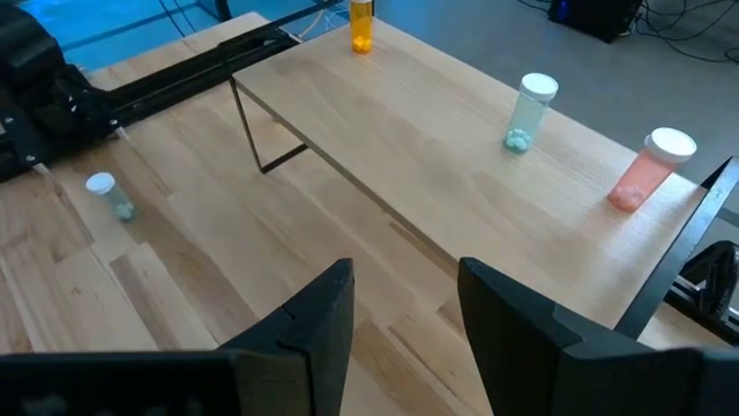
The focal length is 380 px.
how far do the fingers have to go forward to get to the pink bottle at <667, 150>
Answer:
around 14.1 centimeters
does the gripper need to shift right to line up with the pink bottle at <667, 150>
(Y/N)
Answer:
Y
